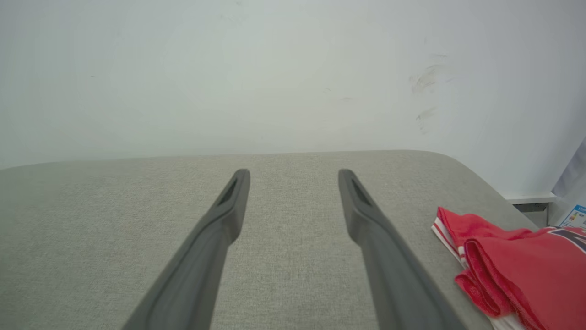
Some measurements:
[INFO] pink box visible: 0
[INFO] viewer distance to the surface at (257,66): 53.2 cm
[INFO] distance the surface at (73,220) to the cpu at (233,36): Not in view
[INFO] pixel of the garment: (517,266)
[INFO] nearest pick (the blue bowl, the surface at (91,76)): No blue bowl in view
